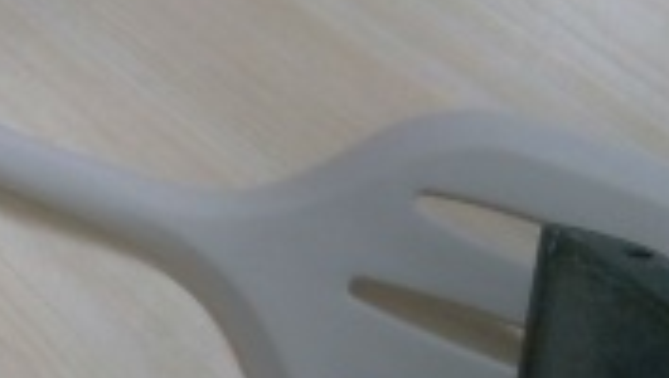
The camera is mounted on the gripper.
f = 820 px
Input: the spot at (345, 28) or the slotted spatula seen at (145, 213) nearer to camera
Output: the slotted spatula seen at (145, 213)
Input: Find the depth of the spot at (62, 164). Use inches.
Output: 7.1 inches
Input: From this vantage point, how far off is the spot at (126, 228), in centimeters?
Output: 17.9 centimeters
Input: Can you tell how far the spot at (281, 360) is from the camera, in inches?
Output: 6.6 inches
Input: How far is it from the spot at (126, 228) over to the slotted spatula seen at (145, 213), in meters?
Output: 0.005 meters
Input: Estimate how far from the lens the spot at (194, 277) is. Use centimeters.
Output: 17.7 centimeters
